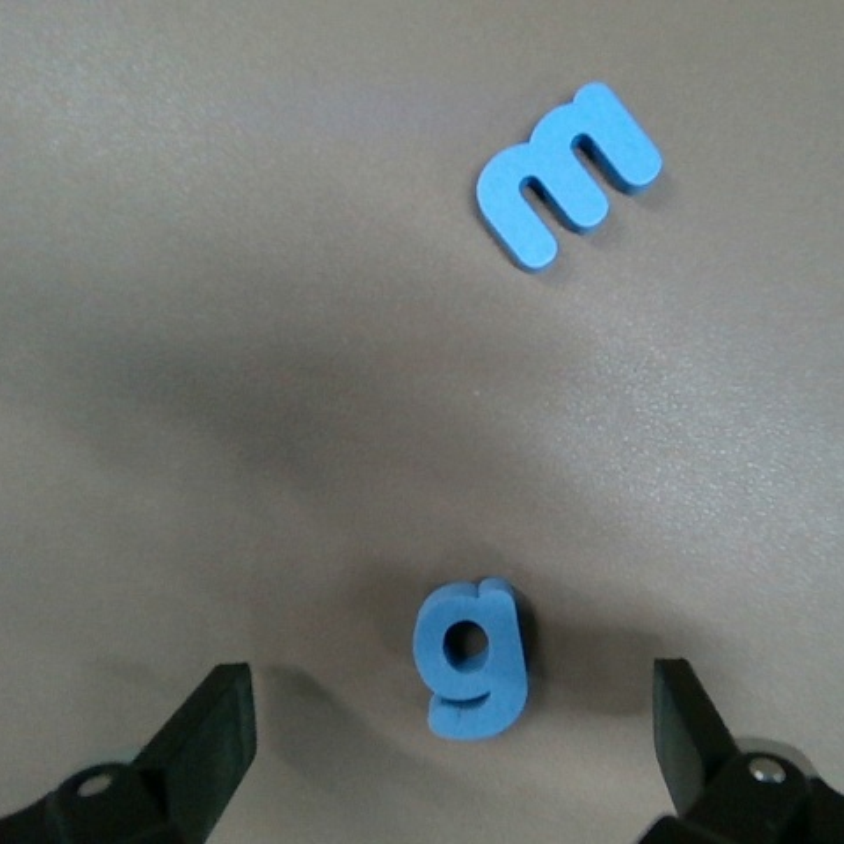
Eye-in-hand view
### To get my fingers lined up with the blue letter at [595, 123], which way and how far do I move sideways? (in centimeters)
3.1 to the right

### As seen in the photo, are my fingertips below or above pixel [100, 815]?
above

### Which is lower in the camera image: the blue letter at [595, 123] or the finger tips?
the finger tips

